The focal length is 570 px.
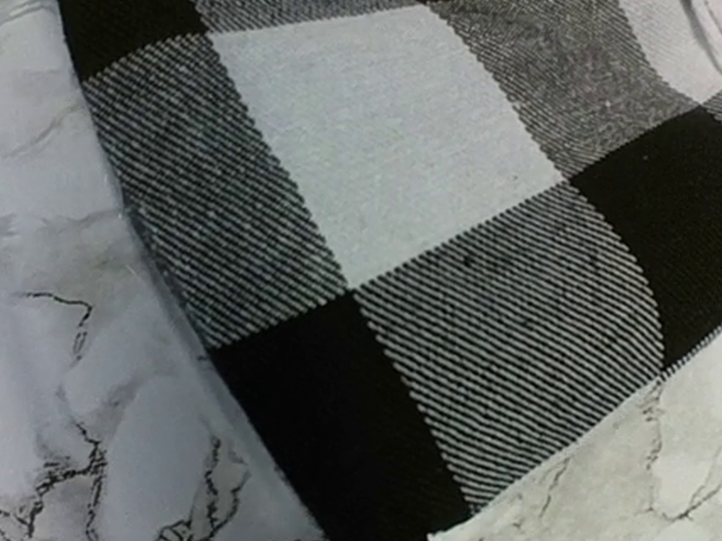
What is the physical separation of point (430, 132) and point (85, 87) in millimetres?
70

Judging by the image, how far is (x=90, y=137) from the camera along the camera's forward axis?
10.5 centimetres

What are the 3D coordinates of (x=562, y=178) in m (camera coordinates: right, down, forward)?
(0.035, -0.016, 0.095)

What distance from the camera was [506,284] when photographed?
8.9 cm

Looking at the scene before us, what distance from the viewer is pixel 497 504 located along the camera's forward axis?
113mm

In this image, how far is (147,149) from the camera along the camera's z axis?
0.304 feet

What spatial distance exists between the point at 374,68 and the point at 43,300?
0.077m

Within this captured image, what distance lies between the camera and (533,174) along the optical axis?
95 mm

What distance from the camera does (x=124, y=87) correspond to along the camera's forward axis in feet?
0.307

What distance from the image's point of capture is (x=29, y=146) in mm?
102

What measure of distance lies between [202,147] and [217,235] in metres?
0.015

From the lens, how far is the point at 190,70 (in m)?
0.092

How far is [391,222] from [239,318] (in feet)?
0.095

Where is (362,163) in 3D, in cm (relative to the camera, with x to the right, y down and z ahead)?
(0.0, -1.7, 9.2)

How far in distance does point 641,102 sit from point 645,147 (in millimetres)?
11

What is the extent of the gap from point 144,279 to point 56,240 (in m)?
0.020

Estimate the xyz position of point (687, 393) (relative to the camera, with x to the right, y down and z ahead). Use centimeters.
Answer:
(8.2, 3.1, 12.5)

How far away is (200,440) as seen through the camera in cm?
10.3
